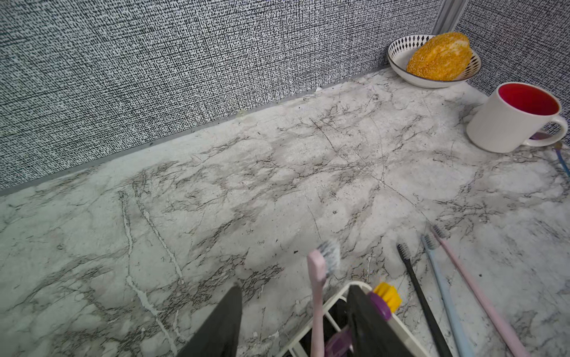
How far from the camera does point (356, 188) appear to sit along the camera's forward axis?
12.95 inches

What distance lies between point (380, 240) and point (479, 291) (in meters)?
0.12

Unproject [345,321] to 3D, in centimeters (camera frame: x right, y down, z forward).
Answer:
(5.8, 14.0, 21.3)

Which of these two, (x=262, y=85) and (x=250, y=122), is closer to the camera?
(x=250, y=122)

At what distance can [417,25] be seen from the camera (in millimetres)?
518

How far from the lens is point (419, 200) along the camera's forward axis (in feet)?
1.02

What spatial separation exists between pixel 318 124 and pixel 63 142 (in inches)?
19.20

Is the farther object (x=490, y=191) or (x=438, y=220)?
(x=490, y=191)

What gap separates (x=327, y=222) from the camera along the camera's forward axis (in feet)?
0.98

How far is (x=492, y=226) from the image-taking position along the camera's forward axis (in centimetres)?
28.6

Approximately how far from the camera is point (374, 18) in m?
0.46

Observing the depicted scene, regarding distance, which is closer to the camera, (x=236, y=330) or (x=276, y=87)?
(x=236, y=330)

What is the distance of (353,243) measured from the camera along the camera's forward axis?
0.924 feet

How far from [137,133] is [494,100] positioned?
65.7 centimetres

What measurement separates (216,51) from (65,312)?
43.1 cm

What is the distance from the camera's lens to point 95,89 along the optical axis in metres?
0.34

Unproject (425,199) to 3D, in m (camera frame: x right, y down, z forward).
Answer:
(0.211, 0.026, 0.313)
